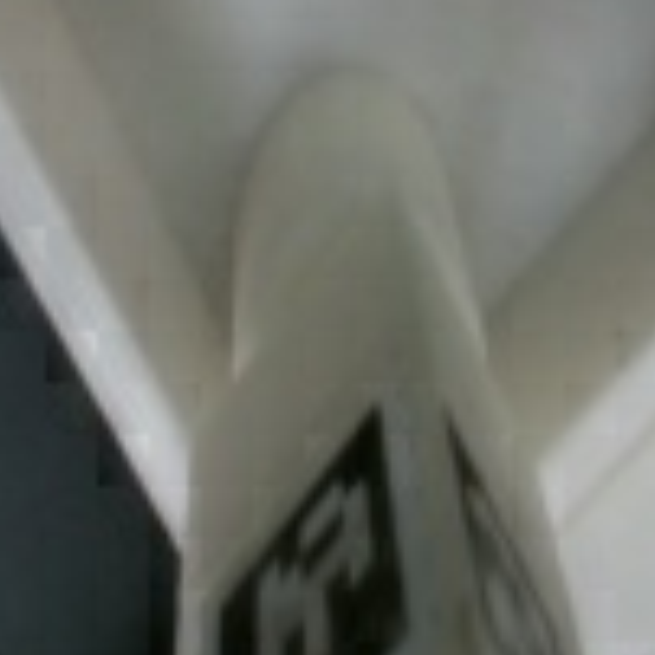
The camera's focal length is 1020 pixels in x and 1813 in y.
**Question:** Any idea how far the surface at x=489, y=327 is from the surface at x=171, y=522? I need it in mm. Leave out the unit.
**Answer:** 52

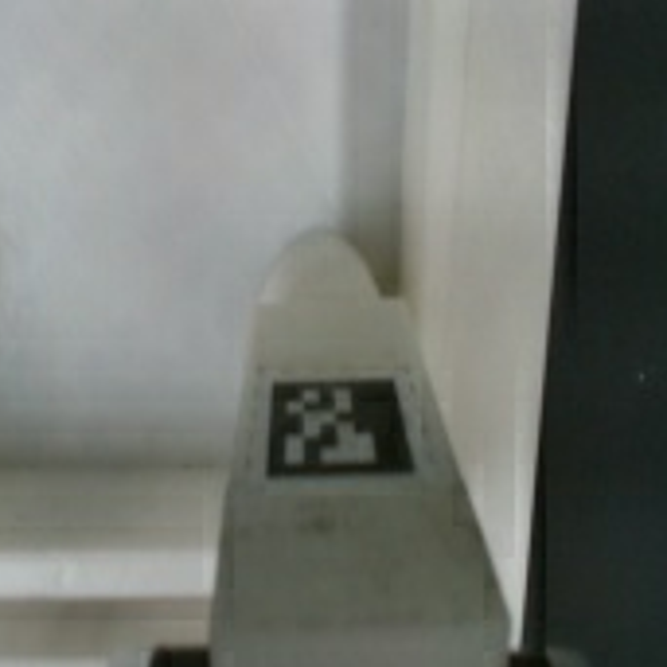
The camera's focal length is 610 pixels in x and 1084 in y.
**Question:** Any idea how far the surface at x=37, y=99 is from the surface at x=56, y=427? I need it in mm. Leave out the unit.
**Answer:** 48

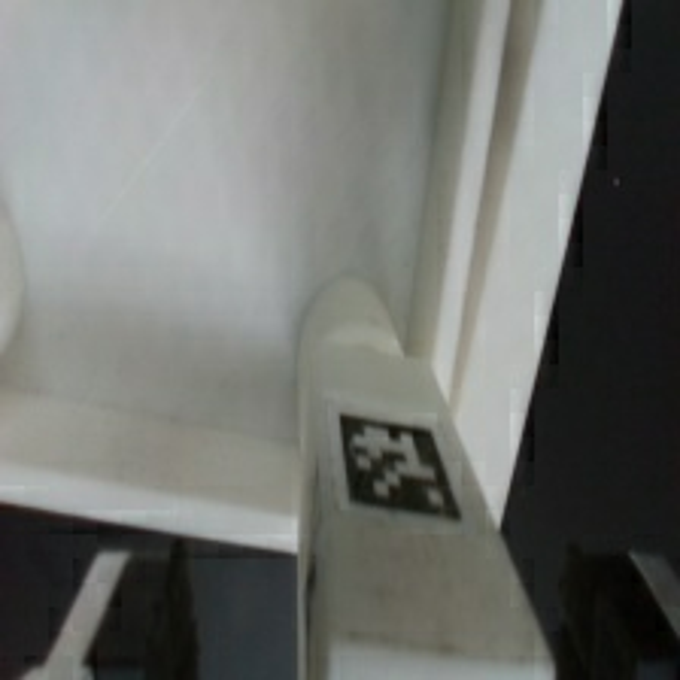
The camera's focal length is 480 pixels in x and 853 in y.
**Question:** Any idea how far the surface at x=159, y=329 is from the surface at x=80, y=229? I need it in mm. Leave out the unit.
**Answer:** 27

